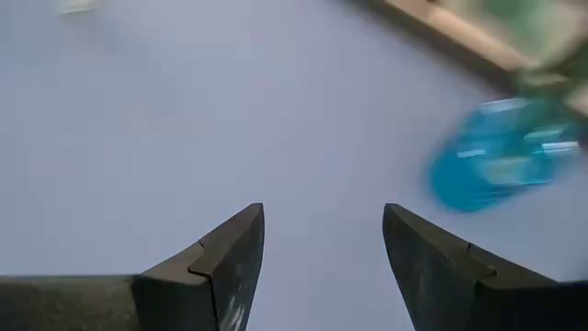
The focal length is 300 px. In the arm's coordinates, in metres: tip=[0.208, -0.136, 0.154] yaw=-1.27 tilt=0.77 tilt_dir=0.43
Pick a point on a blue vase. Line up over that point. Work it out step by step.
Blue vase: pixel (492, 165)
Spot straight below the gripper: (332, 260)
Error right in the picture ≈ 0.106 m
Error up in the picture ≈ 0.048 m
Picture right, in the arm's axes = (cos(yaw), sin(yaw)) = (cos(-1.27), sin(-1.27)) = (0.296, -0.955)
Picture up, in the arm's axes = (-sin(yaw), cos(yaw)) = (0.955, 0.296)
Move = error right × picture right + error up × picture up = 0.106 × (0.296, -0.955) + 0.048 × (0.955, 0.296) = (0.077, -0.087) m
New position = tip + move = (0.208, -0.136) + (0.077, -0.087) = (0.285, -0.223) m
Length of the move = √(0.077² + (-0.087)²) = 0.116 m
Lined up before moving (within 0.02 m)? 0.116 ≥ 0.02, so no
